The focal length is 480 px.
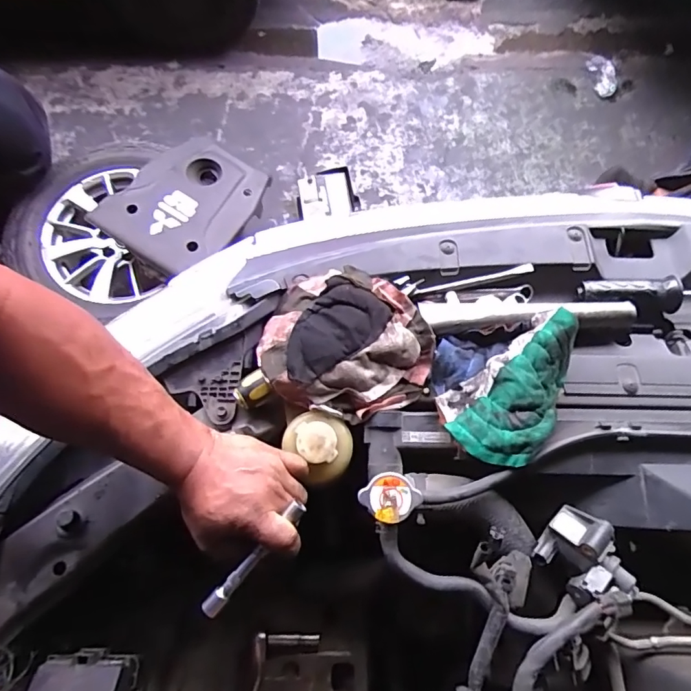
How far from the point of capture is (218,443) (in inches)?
17.62

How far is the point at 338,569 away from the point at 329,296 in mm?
318

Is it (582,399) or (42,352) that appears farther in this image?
(582,399)

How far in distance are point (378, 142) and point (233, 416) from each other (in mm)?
1724

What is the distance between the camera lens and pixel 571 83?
211.5cm

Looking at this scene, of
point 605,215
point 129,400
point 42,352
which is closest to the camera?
point 42,352

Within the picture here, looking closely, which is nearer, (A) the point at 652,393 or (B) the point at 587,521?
(B) the point at 587,521

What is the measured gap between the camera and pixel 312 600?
0.57 metres

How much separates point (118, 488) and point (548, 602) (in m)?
0.42

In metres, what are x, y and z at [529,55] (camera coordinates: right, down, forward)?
(0.850, -1.338, 2.199)

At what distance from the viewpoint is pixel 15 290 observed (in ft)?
1.08

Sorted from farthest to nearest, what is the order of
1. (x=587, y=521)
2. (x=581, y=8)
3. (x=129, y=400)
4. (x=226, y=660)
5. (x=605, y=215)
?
(x=581, y=8) > (x=605, y=215) > (x=226, y=660) > (x=587, y=521) > (x=129, y=400)

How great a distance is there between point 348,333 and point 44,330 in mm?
273

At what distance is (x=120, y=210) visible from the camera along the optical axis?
4.668 feet

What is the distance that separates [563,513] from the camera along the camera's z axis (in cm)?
46.4

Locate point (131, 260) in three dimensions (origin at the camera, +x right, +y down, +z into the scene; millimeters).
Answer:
(-674, -268, 1500)

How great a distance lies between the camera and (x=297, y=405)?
0.50 m

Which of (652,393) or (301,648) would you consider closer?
(652,393)

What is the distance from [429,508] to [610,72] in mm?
2412

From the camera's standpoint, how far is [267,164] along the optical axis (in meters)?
1.95

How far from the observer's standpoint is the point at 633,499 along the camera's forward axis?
18.38 inches

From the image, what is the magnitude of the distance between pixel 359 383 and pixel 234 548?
196 millimetres

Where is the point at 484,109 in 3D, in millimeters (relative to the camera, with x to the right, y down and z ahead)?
(585, -994, 2006)
